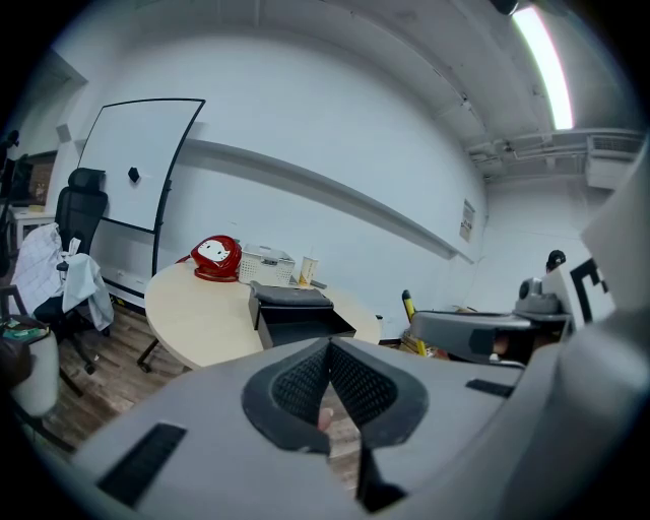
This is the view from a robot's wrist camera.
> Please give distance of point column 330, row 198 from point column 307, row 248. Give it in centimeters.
roughly 45.2 cm
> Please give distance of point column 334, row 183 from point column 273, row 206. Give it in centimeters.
roughly 49.3 cm
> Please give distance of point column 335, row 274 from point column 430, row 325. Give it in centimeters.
roughly 123.7 cm
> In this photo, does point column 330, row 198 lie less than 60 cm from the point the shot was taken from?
nope
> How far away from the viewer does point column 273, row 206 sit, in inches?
roughly 42.6 in
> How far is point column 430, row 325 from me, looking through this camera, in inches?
roughly 4.3 in
